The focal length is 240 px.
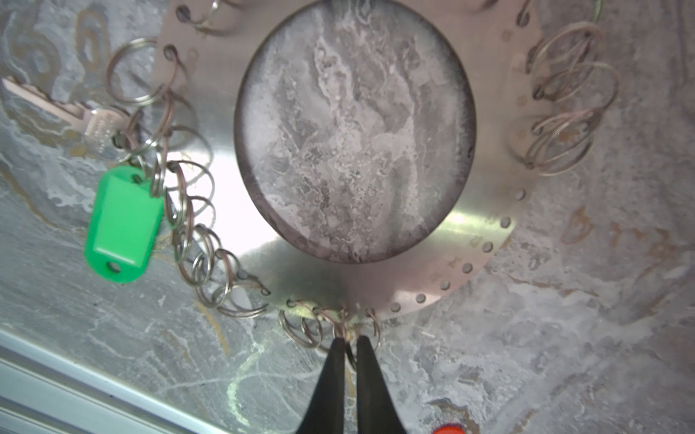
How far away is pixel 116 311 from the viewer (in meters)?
0.11

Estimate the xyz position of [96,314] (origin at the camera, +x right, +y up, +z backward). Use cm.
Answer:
(-11.3, -4.3, -10.9)

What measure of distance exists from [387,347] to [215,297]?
8.4cm

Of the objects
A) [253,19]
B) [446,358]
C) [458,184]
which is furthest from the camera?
[446,358]

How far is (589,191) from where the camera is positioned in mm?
103

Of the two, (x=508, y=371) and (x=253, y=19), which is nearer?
(x=253, y=19)

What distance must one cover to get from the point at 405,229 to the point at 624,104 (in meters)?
0.09

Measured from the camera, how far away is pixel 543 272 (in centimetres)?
11.3

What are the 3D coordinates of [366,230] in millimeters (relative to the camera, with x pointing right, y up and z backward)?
(7, -8, -103)

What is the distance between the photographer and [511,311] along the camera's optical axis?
0.12 metres

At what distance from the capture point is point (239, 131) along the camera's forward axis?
0.09 m

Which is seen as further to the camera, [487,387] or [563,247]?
[487,387]

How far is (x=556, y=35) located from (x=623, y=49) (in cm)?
2.7

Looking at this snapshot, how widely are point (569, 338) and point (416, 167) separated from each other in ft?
0.40

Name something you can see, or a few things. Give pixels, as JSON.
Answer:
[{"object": "keyring", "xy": [190, 224]}]

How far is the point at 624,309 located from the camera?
0.400 feet

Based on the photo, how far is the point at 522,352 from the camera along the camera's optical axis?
127 millimetres

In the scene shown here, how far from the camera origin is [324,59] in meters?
0.08
